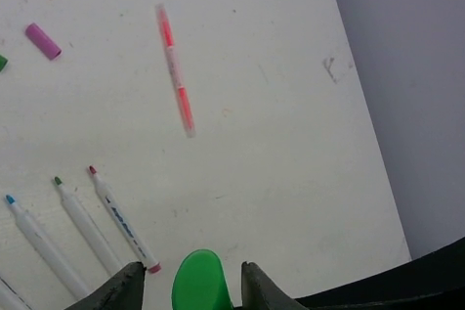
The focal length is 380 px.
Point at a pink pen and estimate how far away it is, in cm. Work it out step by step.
Location: (175, 67)
Edge pixels: (158, 4), (191, 136)
Span in the image = √((191 - 158)² + (136 - 4)²) = 136 px
Real span ≈ 15.5 cm
Depth = focal length · real span / span in the image = 380 · 15.5 / 136 = 43.3 cm
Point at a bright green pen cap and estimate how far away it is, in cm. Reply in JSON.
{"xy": [200, 303], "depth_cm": 11.7}
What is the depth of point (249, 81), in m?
0.497
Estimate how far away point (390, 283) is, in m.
0.146
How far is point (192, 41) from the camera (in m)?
0.448
